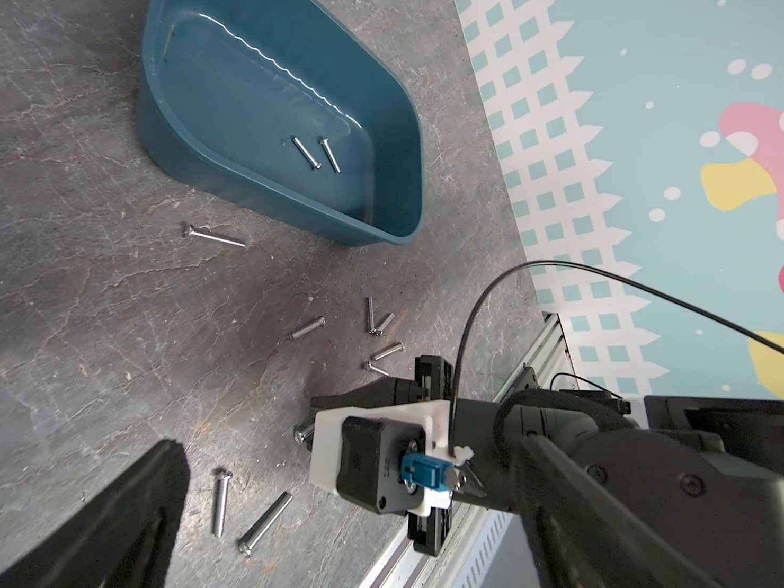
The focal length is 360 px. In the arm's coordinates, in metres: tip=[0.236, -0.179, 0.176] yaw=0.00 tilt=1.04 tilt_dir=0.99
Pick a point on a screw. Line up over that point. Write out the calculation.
Screw: pixel (268, 518)
Where the gripper would land: (157, 424)
Error right in the image ≈ 0.077 m
Error up in the image ≈ -0.058 m
Image right, in the arm's axes = (cos(yaw), sin(yaw)) = (cos(0.00), sin(0.00)) = (1.000, 0.000)
Image up, in the arm's axes = (-sin(yaw), cos(yaw)) = (0.000, 1.000)
Move = error right × image right + error up × image up = 0.077 × (1.000, 0.000) + (-0.058) × (0.000, 1.000) = (0.077, -0.058) m
Target = tip + move = (0.236, -0.179) + (0.077, -0.058) = (0.313, -0.237) m
Distance to move = √(0.077² + (-0.058)²) = 0.096 m
Lined up before moving (within 0.02 m)? 0.096 ≥ 0.02, so no
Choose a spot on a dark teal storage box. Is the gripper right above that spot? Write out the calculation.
Dark teal storage box: pixel (257, 72)
Where the gripper would land: (157, 424)
Error right in the image ≈ 0.034 m
Error up in the image ≈ 0.258 m
Image right, in the arm's axes = (cos(yaw), sin(yaw)) = (cos(0.00), sin(0.00)) = (1.000, 0.000)
Image up, in the arm's axes = (-sin(yaw), cos(yaw)) = (0.000, 1.000)
Move = error right × image right + error up × image up = 0.034 × (1.000, 0.000) + 0.258 × (0.000, 1.000) = (0.034, 0.258) m
Target = tip + move = (0.236, -0.179) + (0.034, 0.258) = (0.270, 0.079) m
Distance to move = √(0.034² + 0.258²) = 0.260 m
Lined up (within 0.02 m)? 0.260 ≥ 0.02, so no
